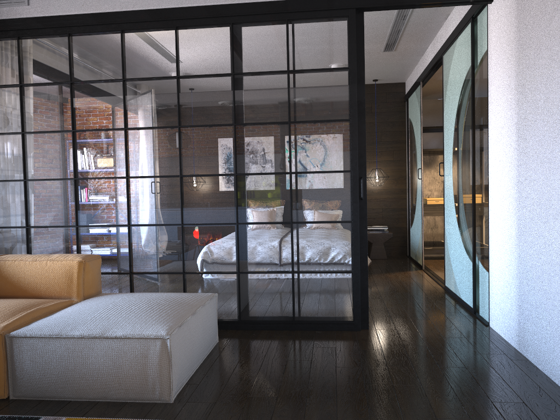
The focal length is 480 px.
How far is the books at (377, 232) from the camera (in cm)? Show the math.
Opposite edges: (367, 232), (389, 232)
Real size ≈ 33.2 cm
Size in pixels = 389 - 367 = 22 px
Distance = focal length × real size / size in pixels = 480 × 33.2 / 22 = 724.4 cm
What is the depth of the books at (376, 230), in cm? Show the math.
Opposite edges: (367, 230), (388, 230)
Real size ≈ 31.8 cm
Size in pixels = 388 - 367 = 21 px
Distance = focal length × real size / size in pixels = 480 × 31.8 / 21 = 726.9 cm
